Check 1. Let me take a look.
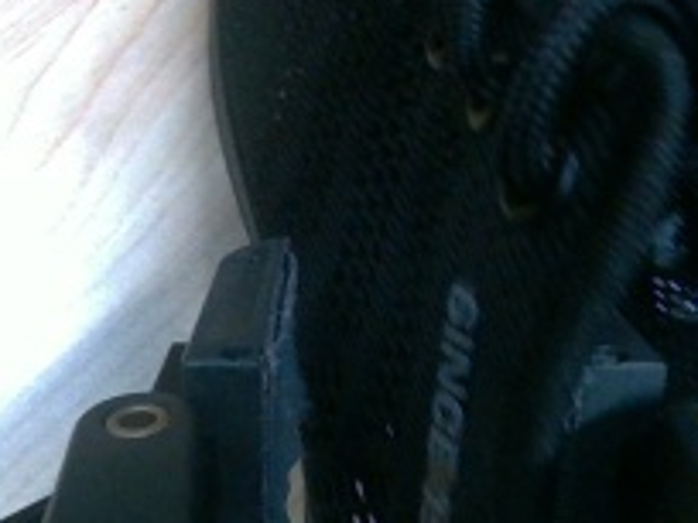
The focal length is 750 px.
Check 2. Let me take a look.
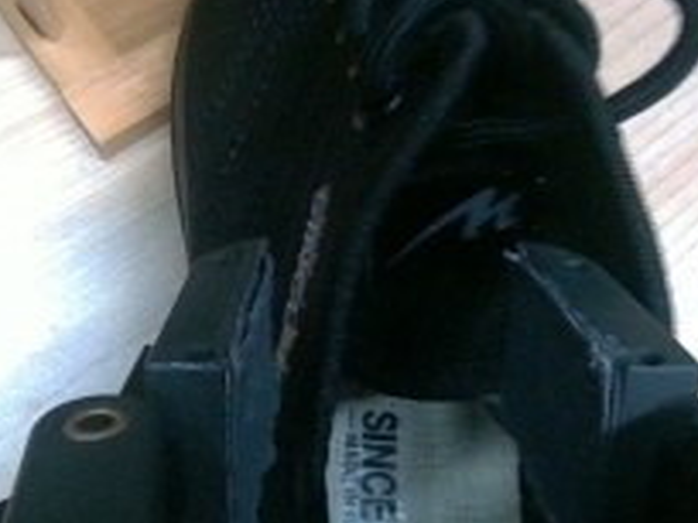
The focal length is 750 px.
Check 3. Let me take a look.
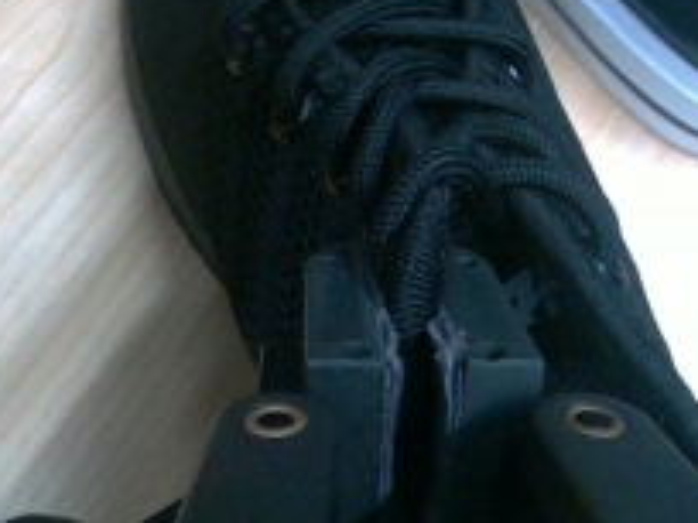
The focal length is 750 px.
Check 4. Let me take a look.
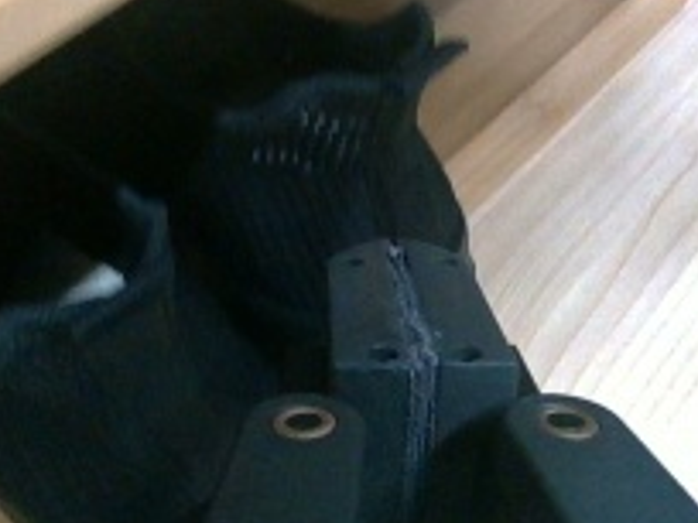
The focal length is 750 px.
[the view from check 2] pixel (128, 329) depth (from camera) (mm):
197
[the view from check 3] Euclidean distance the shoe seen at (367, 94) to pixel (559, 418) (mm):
63
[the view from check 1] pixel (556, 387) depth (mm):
76
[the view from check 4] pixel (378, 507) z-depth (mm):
80
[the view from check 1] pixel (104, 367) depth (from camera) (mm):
168
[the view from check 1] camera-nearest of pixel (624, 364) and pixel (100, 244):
pixel (624, 364)
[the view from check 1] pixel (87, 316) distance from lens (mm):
170
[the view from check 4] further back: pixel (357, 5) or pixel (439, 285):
pixel (357, 5)
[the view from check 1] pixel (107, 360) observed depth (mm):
169
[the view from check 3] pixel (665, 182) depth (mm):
221
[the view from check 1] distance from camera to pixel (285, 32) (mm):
153
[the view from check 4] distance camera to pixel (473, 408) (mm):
77
